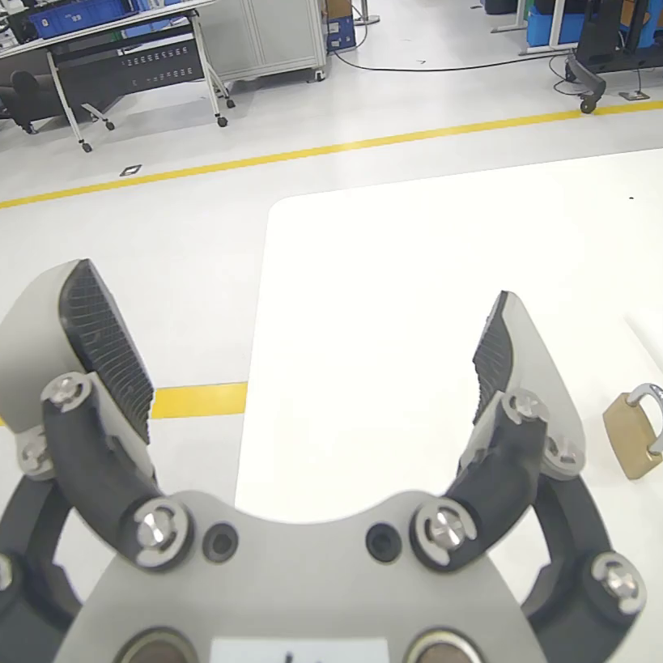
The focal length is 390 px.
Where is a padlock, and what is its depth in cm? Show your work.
Location: (637, 436)
Edge pixels: (627, 392), (660, 462)
Span in the image = √((660 - 627)² + (462 - 392)²) = 77 px
Physical span ≈ 4.2 cm
Depth = focal length · physical span / span in the image = 390 · 4.2 / 77 = 21.3 cm
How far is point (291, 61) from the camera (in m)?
2.934
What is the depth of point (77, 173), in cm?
260.3
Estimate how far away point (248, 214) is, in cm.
186.3
